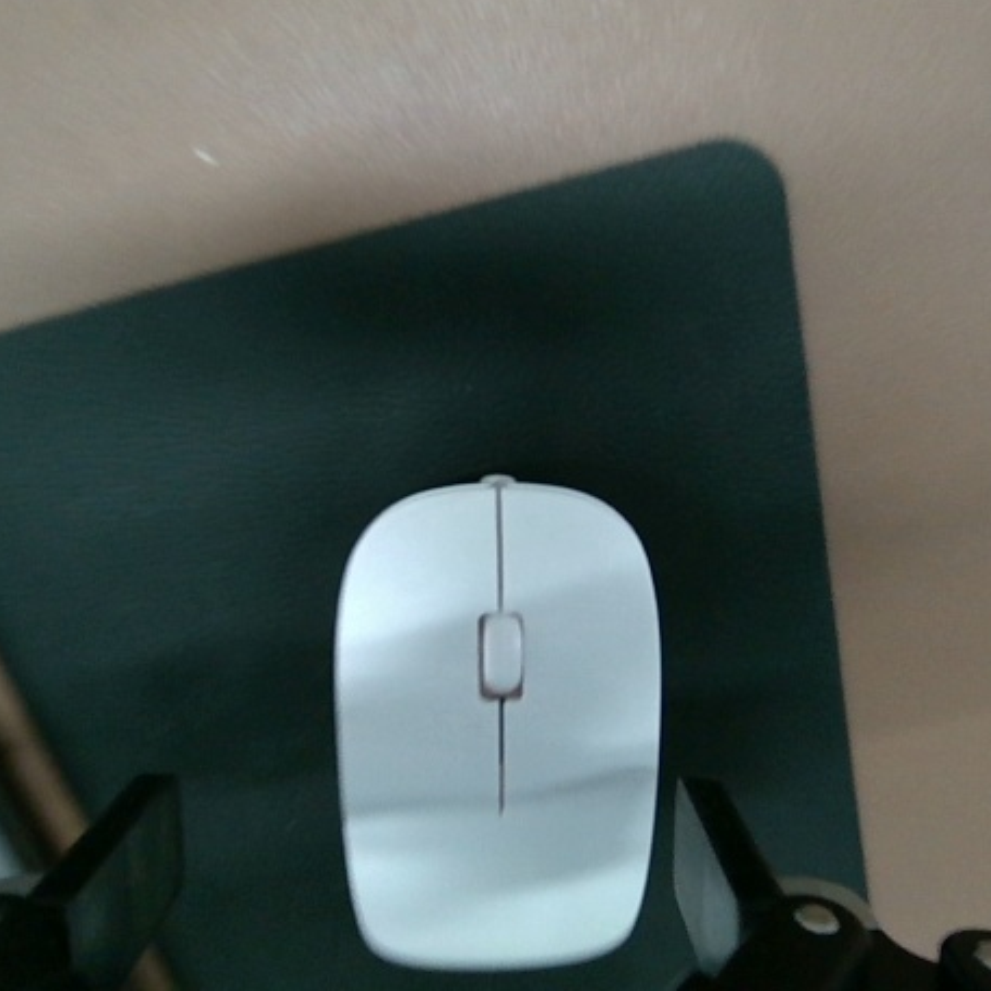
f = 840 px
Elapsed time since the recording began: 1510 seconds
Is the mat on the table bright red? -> No, it is dark green.
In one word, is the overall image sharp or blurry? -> Blurry.
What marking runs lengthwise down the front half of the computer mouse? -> A thin dark line.
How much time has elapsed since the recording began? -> A total of 1510 seconds has elapsed since the recording began.
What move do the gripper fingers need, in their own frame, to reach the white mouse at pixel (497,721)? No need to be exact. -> Right: 0.01 m; up: 0.02 m; back: 0.01 m.
